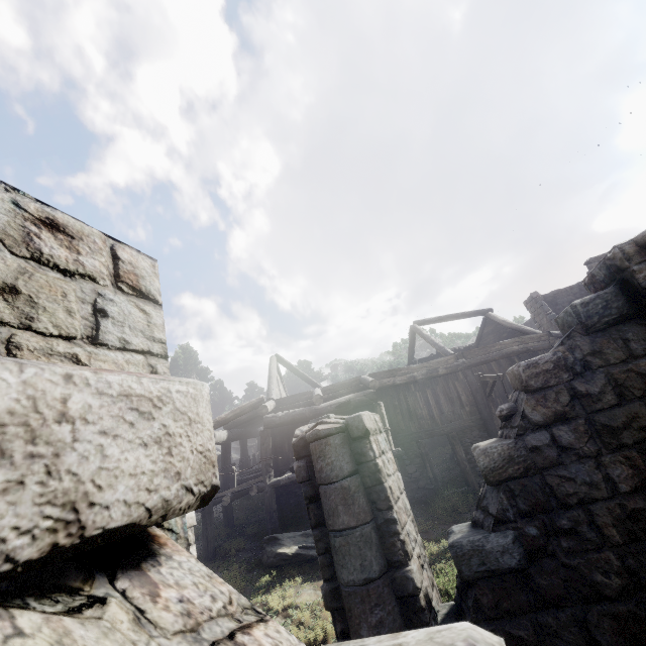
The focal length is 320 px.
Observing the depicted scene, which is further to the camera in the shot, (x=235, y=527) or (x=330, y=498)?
(x=235, y=527)

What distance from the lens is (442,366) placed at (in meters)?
15.3

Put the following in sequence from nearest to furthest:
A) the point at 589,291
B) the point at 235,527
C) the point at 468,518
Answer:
the point at 589,291
the point at 468,518
the point at 235,527

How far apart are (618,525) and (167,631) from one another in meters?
5.23

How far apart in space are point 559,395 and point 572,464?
2.86 feet

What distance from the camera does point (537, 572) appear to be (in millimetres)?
3984

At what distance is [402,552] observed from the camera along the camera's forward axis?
435 centimetres

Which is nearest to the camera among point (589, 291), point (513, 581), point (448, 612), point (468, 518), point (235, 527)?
point (513, 581)

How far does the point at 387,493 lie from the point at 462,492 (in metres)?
10.3

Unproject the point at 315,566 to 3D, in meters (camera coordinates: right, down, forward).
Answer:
(-0.22, 7.08, 9.38)

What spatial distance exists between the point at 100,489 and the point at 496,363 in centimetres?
1695

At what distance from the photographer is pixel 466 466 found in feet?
45.0

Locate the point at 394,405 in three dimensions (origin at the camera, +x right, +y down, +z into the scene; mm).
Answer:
(3232, 3737, 14672)

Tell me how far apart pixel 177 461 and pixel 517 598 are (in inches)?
200

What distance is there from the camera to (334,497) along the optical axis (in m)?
4.54

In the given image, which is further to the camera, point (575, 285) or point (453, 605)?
point (575, 285)

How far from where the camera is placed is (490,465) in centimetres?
442

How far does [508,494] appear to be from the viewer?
4.29 meters

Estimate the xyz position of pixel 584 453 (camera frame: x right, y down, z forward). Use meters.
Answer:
(3.34, 1.67, 4.12)

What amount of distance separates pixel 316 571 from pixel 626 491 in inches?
331

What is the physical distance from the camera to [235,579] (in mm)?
9477

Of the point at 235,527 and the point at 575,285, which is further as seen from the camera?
the point at 575,285

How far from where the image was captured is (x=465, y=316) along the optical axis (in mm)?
20719
